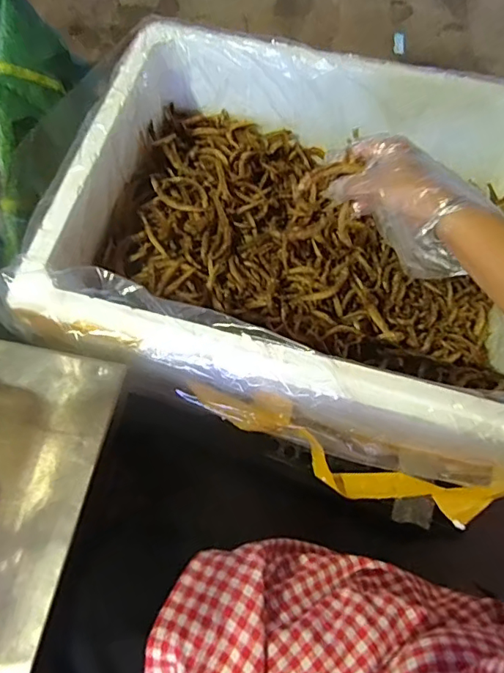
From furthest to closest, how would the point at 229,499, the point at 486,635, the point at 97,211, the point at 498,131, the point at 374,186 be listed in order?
the point at 229,499 → the point at 498,131 → the point at 97,211 → the point at 374,186 → the point at 486,635

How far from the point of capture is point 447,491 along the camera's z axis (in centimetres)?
57.2

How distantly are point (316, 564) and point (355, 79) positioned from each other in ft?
1.87

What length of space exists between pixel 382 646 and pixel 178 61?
0.70 m

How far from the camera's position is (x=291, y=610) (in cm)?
45.0

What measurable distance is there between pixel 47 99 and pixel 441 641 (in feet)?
2.79

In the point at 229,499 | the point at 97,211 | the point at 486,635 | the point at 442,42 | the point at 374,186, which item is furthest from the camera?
the point at 442,42

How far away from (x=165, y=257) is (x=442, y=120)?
0.42 meters

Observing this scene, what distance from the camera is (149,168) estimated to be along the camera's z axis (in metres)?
0.70

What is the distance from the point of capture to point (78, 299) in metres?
0.51

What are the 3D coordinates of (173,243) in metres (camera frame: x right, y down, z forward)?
(-0.106, -0.128, 0.669)

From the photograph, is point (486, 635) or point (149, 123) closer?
point (486, 635)

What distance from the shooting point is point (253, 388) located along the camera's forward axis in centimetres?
49.4

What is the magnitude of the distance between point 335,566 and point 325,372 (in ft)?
0.58

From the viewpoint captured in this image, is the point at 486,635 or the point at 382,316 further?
the point at 382,316

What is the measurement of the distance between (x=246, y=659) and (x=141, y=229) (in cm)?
48.4

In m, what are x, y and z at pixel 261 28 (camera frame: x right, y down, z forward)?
(0.026, -0.892, 1.383)

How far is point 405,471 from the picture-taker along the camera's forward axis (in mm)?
585

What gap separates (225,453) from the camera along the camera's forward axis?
0.90 m

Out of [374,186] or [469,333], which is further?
[469,333]

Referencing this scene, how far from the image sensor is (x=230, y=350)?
491 mm

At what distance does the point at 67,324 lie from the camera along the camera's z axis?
19.69 inches

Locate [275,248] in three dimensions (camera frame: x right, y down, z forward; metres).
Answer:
(0.032, -0.128, 0.705)
